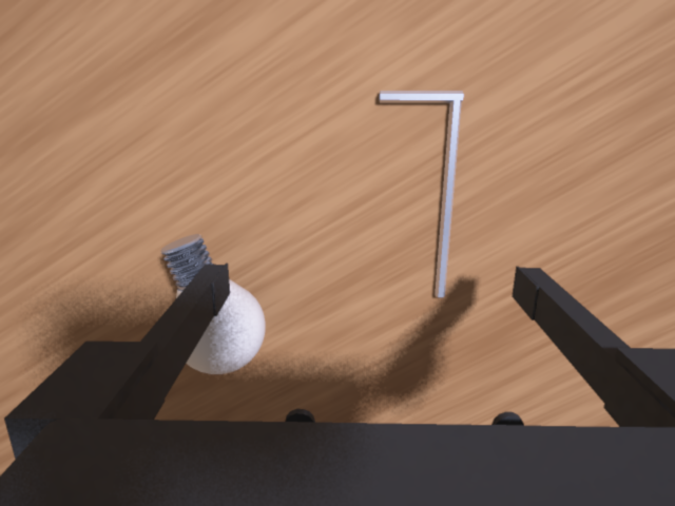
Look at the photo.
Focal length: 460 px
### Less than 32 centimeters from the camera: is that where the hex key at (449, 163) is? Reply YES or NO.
YES

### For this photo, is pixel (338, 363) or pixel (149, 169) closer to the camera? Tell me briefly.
Pretty sure it's pixel (149, 169).

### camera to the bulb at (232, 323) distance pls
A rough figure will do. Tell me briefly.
About 17 centimeters.

